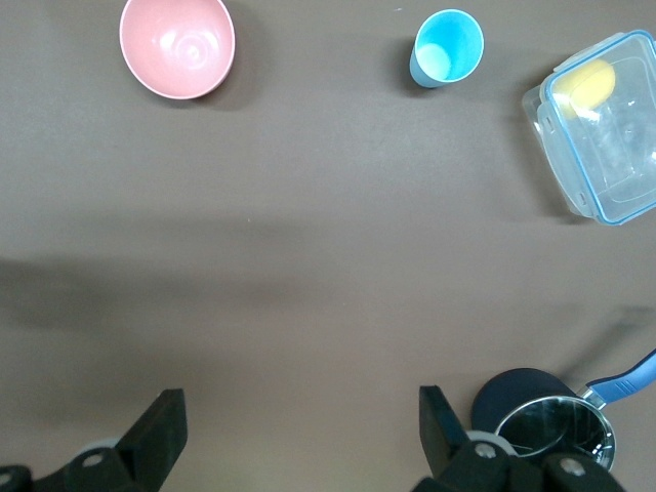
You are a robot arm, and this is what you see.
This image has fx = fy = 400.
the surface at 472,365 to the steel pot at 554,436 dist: 137 mm.
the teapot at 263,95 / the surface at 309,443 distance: No teapot in view.
